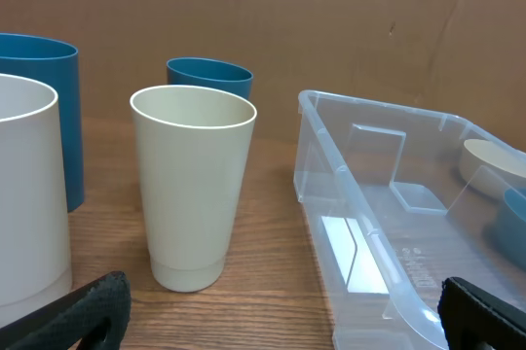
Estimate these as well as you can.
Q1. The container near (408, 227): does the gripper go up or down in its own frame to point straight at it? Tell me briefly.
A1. Move down.

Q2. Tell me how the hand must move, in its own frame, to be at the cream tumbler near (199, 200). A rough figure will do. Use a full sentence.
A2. You'd move 6 centimeters to the left, 4 centimeters down and 13 centimeters forward.

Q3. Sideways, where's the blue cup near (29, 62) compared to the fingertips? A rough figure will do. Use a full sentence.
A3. The lateral move that lines the hand up with the blue cup near (29, 62) is 21 centimeters to the left.

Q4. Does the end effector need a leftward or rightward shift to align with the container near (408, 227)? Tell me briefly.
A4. The container near (408, 227) lies to the gripper's right.

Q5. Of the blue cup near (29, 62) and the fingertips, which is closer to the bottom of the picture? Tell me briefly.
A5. The fingertips are nearer the bottom of the picture than the blue cup near (29, 62).

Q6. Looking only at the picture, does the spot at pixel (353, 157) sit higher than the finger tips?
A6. Yes.

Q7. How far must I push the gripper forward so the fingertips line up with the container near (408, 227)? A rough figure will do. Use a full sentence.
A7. Counting only the direction the gripper points, the container near (408, 227) is ahead of the jaw tips by 29 centimeters.

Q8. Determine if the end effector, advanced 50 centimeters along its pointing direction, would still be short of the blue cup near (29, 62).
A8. No.

